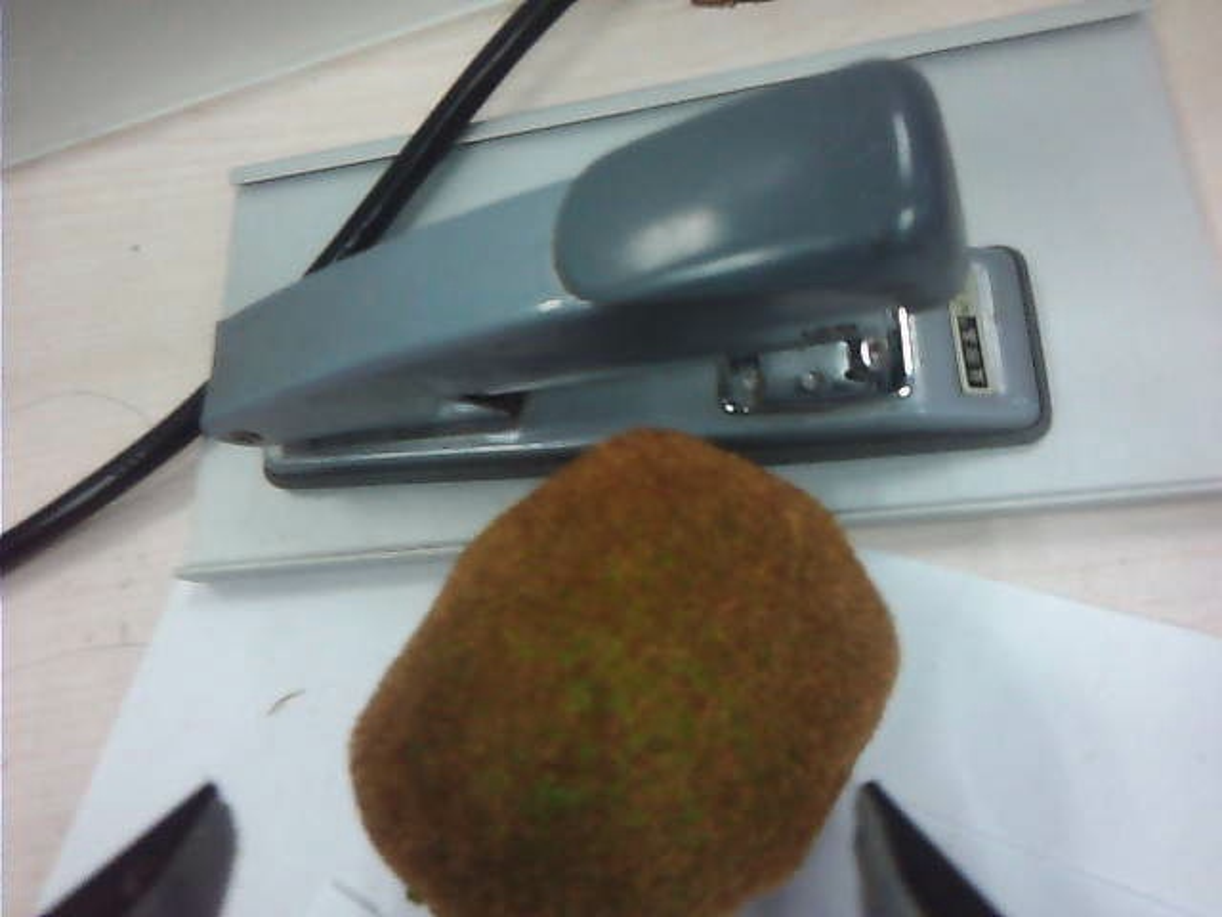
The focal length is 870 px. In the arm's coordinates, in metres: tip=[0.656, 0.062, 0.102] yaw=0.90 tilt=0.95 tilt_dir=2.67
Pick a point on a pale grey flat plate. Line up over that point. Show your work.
Pale grey flat plate: pixel (1108, 213)
Where the gripper would land: (540, 794)
Offset right in the image: about 0.079 m
Offset up in the image: about 0.091 m
Image right, in the arm's axes = (cos(yaw), sin(yaw)) = (cos(0.90), sin(0.90)) = (0.622, 0.783)
Image up, in the arm's axes = (-sin(yaw), cos(yaw)) = (-0.783, 0.622)
Move = offset right * image right + offset up * image up = 0.079 * (0.622, 0.783) + 0.091 * (-0.783, 0.622) = (-0.022, 0.118) m
New position = tip + move = (0.656, 0.062) + (-0.022, 0.118) = (0.634, 0.180) m
Distance to move = sqrt((-0.022)^2 + 0.118^2) = 0.120 m
Lined up before the move (within 0.02 m)? 0.120 >= 0.02, so no
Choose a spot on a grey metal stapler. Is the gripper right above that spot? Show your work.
Grey metal stapler: pixel (631, 306)
Where the gripper would land: (540, 794)
Offset right in the image: about 0.011 m
Offset up in the image: about 0.055 m
Image right, in the arm's axes = (cos(yaw), sin(yaw)) = (cos(0.90), sin(0.90)) = (0.622, 0.783)
Image up, in the arm's axes = (-sin(yaw), cos(yaw)) = (-0.783, 0.622)
Move = offset right * image right + offset up * image up = 0.011 * (0.622, 0.783) + 0.055 * (-0.783, 0.622) = (-0.036, 0.043) m
New position = tip + move = (0.656, 0.062) + (-0.036, 0.043) = (0.620, 0.105) m
Distance to move = sqrt((-0.036)^2 + 0.043^2) = 0.056 m
Lined up (within 0.02 m)? 0.056 >= 0.02, so no
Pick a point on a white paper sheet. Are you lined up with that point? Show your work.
White paper sheet: pixel (1070, 725)
Where the gripper would land: (540, 794)
Offset right in the image: about 0.063 m
Offset up in the image: about 0.011 m
Image right, in the arm's axes = (cos(yaw), sin(yaw)) = (cos(0.90), sin(0.90)) = (0.622, 0.783)
Image up, in the arm's axes = (-sin(yaw), cos(yaw)) = (-0.783, 0.622)
Move = offset right * image right + offset up * image up = 0.063 * (0.622, 0.783) + 0.011 * (-0.783, 0.622) = (0.031, 0.056) m
New position = tip + move = (0.656, 0.062) + (0.031, 0.056) = (0.687, 0.118) m
Distance to move = sqrt(0.031^2 + 0.056^2) = 0.064 m
Lined up (within 0.02 m)? 0.064 >= 0.02, so no
